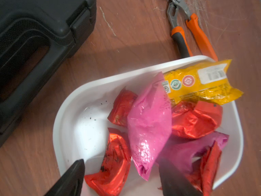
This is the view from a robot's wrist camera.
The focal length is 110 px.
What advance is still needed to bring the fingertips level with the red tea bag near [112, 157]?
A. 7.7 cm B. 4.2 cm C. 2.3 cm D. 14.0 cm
B.

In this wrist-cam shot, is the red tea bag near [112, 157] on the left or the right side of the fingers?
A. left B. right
A.

